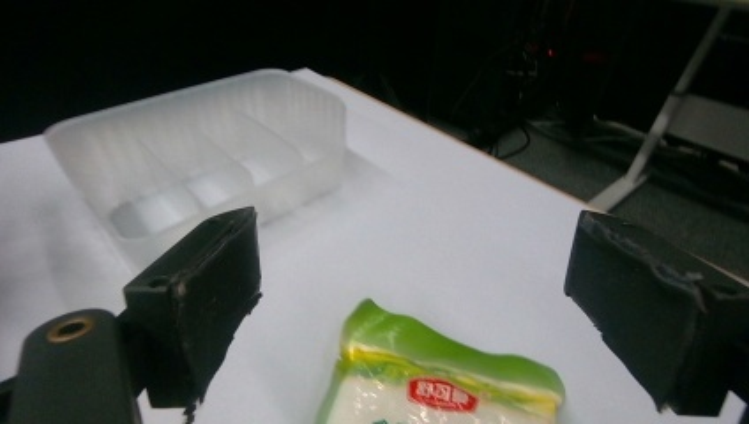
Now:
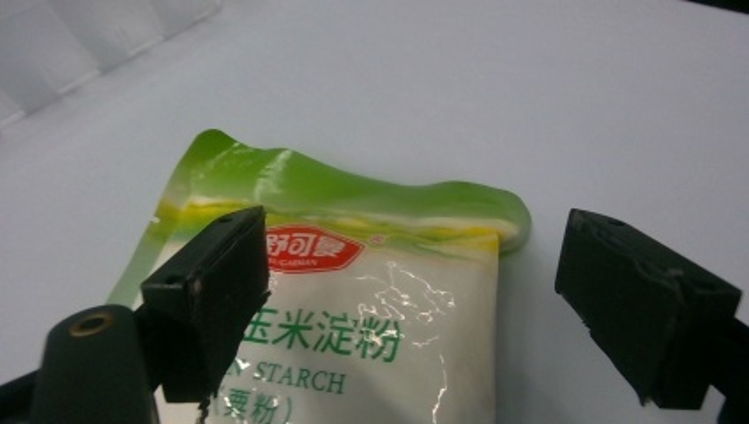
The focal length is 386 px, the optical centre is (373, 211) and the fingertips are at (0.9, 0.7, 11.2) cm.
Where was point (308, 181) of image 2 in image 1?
[428, 342]
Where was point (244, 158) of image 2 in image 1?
[387, 320]
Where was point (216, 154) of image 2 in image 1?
[370, 316]
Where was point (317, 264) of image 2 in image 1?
[455, 407]
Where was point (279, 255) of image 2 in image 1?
[430, 397]
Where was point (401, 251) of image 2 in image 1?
[503, 406]
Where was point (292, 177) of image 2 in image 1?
[418, 338]
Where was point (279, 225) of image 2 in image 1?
[425, 376]
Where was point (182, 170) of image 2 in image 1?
[352, 325]
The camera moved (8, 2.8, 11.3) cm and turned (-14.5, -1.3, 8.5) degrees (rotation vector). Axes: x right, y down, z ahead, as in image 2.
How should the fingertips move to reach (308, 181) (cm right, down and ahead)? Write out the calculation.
In image 1: (428, 342)
Lens distortion: small
Corrected for the turn = (428, 342) rotated by (14.5, 1.3, -8.5) degrees = (445, 231)
Disparity in x = 445 - 308 = 137 px
Pixels from centre = 445 - 373 = 72 px
Depth = (focal length × move right - pixels from centre × move ahead) / disparity = (386 × 8 - 72 × 11.3) / 137 = (3088 - 813.6) / 137 = 2274.4 / 137 = 16.6 cm
Right of the camera = (x - centre x) × depth / focal length = (308 - 373) × 16.6 / 386 = -2.8 cm
Down from the camera = (y - centre y) × depth / focal length = (181 - 211) × 16.6 / 386 = -1.3 cm
Offset = (right, down, depth) - fingertips = (-2.8, -1.3, 16.6) - (0.9, 0.7, 11.2) = (-3.7, -2.0, 5.4) cm
Would the fingertips close on that exact spot? no
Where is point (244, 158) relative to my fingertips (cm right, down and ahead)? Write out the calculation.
In image 1: (387, 320)
Lens distortion: small
Corrected for the turn = (387, 320) rotated by (14.5, 1.3, -8.5) degrees = (403, 216)
Disparity in x = 403 - 244 = 159 px
Pixels from centre = 403 - 373 = 30 px
Depth = (focal length × move right - pixels from centre × move ahead) / disparity = (386 × 8 - 30 × 11.3) / 159 = (3088 - 339) / 159 = 2749 / 159 = 17.3 cm
Right of the camera = (x - centre x) × depth / focal length = (244 - 373) × 17.3 / 386 = -5.8 cm
Down from the camera = (y - centre y) × depth / focal length = (158 - 211) × 17.3 / 386 = -2.4 cm
Offset = (right, down, depth) - fingertips = (-5.8, -2.4, 17.3) - (0.9, 0.7, 11.2) = (-6.7, -3.1, 6.1) cm
Would the fingertips close on that exact spot? no
